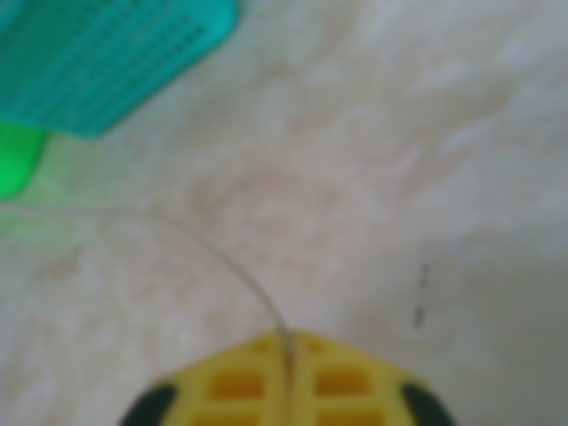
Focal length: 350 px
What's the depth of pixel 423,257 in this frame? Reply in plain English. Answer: It's about 117 mm away.
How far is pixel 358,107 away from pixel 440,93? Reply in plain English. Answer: 35 mm or so.
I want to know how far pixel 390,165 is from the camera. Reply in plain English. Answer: Roughly 137 mm from the viewpoint.
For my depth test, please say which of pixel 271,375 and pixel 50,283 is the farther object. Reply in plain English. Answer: Pixel 50,283 is further.
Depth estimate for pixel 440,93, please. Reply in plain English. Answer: That's 135 mm.
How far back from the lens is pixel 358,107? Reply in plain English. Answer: 156 mm, roughly.
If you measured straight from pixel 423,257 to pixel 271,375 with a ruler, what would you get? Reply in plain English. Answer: Around 72 mm, point to point.
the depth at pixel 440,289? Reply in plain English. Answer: 111 mm or so.
